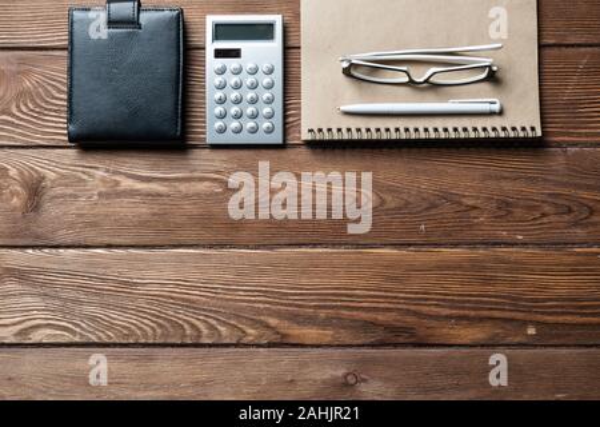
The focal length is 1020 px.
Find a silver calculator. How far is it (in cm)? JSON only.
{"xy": [246, 79], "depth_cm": 90.6}
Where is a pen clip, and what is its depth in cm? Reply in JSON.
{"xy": [475, 102], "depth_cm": 89.6}
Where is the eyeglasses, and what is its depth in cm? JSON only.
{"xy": [431, 56], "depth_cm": 90.1}
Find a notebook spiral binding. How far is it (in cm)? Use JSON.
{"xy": [418, 134], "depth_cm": 90.2}
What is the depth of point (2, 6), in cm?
92.7
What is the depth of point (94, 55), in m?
0.904
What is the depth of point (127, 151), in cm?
91.8
